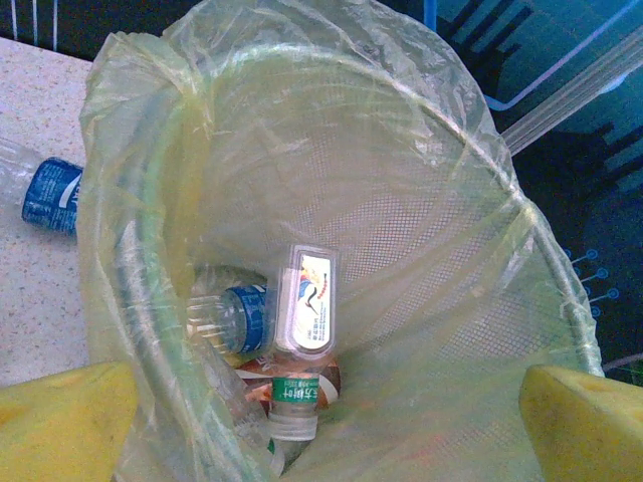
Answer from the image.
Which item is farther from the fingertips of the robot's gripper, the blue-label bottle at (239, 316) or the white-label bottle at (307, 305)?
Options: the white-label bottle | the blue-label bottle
the blue-label bottle
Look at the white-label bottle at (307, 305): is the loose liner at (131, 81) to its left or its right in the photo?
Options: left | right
left
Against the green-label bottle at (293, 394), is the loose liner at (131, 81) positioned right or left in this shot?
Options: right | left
left
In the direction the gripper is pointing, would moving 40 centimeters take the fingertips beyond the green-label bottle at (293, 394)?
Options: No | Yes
Yes
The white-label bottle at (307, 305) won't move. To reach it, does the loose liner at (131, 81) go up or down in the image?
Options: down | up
down
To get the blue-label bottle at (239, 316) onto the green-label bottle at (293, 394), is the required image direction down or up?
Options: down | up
down
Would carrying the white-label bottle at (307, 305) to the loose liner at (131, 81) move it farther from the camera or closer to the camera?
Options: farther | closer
closer
